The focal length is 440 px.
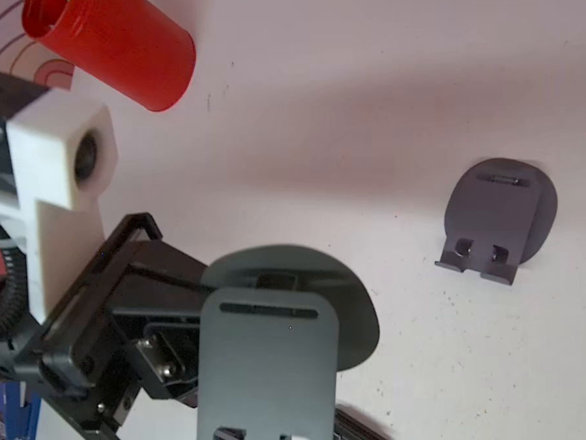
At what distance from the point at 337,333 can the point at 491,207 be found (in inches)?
9.48

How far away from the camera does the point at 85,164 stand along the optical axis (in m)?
0.184

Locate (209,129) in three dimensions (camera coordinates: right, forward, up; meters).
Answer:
(-0.099, 0.570, 0.099)

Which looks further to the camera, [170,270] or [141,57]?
[141,57]

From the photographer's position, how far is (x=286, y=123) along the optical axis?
50.6cm

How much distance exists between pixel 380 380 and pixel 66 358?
0.270 metres

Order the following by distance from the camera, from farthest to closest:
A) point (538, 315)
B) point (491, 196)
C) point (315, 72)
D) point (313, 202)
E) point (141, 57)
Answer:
point (141, 57), point (315, 72), point (313, 202), point (491, 196), point (538, 315)

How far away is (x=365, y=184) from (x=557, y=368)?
227 mm

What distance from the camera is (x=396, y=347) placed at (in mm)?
375

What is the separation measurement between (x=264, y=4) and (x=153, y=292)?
449mm

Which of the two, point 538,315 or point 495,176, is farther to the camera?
point 495,176

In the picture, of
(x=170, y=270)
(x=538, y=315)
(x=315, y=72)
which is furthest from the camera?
(x=315, y=72)

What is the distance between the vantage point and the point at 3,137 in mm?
167

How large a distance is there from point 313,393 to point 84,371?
0.334 ft

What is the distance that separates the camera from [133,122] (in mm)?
658

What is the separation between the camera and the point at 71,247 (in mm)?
206

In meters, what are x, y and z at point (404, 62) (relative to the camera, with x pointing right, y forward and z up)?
(0.110, 0.443, 0.140)

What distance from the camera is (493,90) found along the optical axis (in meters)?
0.387

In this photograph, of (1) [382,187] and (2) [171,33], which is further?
(2) [171,33]

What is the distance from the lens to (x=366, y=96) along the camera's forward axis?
45.7cm

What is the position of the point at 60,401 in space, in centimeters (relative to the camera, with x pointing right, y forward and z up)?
(-10.5, 20.1, -7.8)

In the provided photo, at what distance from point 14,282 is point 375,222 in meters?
0.293

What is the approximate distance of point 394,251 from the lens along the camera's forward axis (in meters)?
0.400
